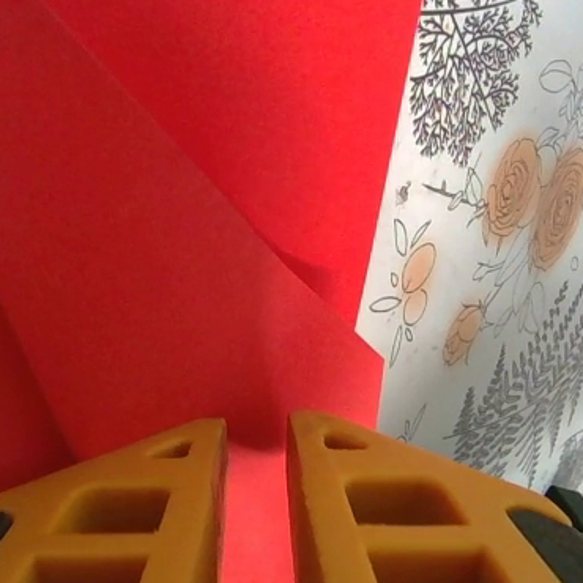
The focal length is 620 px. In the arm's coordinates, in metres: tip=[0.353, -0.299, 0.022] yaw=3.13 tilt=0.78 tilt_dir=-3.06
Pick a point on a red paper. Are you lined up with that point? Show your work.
Red paper: at (60, 150)
Spot straight below the gripper: (232, 427)
Gap right in the picture: about -0.020 m
Gap up in the picture: about 0.049 m
Picture right, in the arm's axes = (cos(yaw), sin(yaw)) = (cos(3.13), sin(3.13)) = (-1.000, 0.012)
Picture up, in the arm's axes = (-sin(yaw), cos(yaw)) = (-0.012, -1.000)
Move = gap right * picture right + gap up * picture up = -0.020 * (-1.000, 0.012) + 0.049 * (-0.012, -1.000) = (0.019, -0.049) m
Goal = tip + move = (0.353, -0.299) + (0.019, -0.049) = (0.372, -0.348) m
Distance to move = sqrt(0.019^2 + (-0.049)^2) = 0.053 m
Lined up (within 0.02 m)? 0.053 >= 0.02, so no
